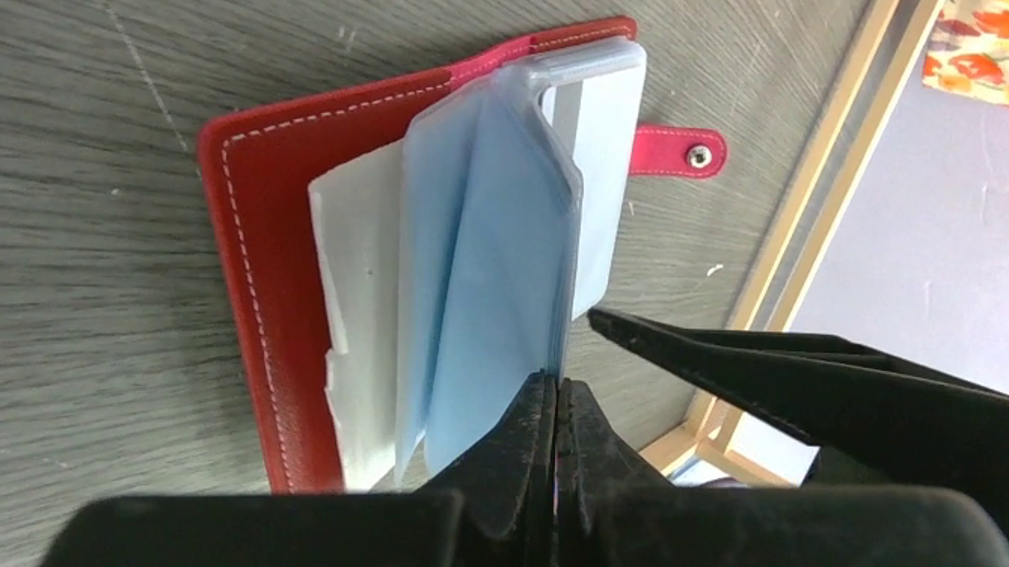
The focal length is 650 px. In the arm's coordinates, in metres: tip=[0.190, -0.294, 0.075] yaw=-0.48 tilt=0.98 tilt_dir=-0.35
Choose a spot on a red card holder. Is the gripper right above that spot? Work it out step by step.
Red card holder: pixel (273, 144)
Spot straight below the gripper: (471, 348)
Error right in the image ~ -0.015 m
Error up in the image ~ 0.052 m
Image right, in the arm's axes = (cos(yaw), sin(yaw)) = (cos(-0.48), sin(-0.48)) = (0.887, -0.462)
Image up, in the arm's axes = (-sin(yaw), cos(yaw)) = (0.462, 0.887)
Move = error right * image right + error up * image up = -0.015 * (0.887, -0.462) + 0.052 * (0.462, 0.887) = (0.011, 0.053) m
Goal = tip + move = (0.190, -0.294) + (0.011, 0.053) = (0.201, -0.241) m
Distance to move = sqrt(0.011**2 + 0.053**2) = 0.054 m
Lined up (within 0.02 m)? 0.054 >= 0.02, so no
